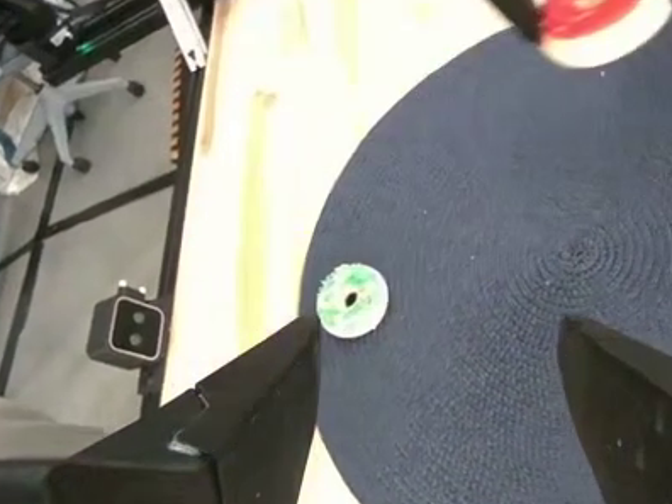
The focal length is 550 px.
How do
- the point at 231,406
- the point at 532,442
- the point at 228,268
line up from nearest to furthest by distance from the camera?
the point at 231,406 < the point at 532,442 < the point at 228,268

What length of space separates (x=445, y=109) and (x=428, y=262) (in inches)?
4.88

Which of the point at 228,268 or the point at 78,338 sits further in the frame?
the point at 78,338

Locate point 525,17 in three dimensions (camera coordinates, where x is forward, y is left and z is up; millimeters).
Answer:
(193, -69, 85)

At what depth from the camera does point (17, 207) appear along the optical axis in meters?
2.584

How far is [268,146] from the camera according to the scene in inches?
19.71

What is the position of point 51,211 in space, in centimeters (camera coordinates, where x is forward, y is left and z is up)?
(241.3, 116.0, 16.8)

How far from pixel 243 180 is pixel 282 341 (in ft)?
1.378

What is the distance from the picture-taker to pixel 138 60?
257.2 cm

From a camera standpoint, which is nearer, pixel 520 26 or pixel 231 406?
pixel 231 406

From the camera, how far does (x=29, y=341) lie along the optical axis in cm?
208.0

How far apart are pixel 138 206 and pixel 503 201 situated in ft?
6.326

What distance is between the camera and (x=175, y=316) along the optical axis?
47.1 cm

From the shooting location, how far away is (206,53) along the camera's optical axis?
0.624m

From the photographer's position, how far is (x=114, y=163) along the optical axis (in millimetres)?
2310

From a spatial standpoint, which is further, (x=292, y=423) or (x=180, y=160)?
(x=180, y=160)

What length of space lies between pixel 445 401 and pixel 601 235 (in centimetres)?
13.3

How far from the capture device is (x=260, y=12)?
603mm

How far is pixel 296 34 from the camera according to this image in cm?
55.1

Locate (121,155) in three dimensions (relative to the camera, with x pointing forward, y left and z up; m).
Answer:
(2.312, 0.847, 0.387)

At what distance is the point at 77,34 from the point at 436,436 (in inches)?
28.18

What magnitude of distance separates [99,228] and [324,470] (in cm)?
203.4

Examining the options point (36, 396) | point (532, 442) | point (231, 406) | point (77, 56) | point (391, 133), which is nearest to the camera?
point (231, 406)
